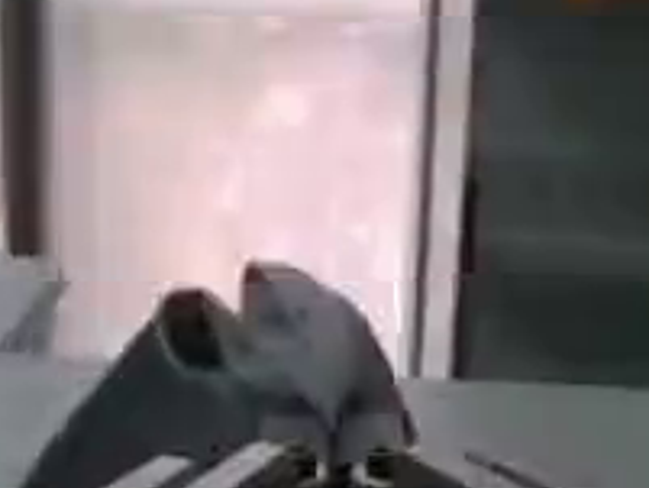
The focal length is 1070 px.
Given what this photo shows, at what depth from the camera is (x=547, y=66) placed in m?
1.527

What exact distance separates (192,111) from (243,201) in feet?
0.584

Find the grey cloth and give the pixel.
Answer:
(259, 363)

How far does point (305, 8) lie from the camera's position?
5.667 feet

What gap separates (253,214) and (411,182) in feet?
0.906

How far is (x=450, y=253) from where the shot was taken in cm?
116.1

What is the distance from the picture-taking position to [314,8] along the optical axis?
1.726 metres

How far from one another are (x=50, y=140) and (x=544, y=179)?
86.5 centimetres

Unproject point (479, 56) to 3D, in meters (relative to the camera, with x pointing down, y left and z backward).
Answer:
(-0.187, -0.152, -1.056)

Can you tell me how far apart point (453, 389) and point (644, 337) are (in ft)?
3.335

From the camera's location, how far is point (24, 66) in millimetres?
1782

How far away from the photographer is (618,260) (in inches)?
47.04

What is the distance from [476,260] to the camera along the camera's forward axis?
1111 mm

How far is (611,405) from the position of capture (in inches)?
26.63

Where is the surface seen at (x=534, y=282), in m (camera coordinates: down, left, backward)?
(0.054, -0.307, -1.603)
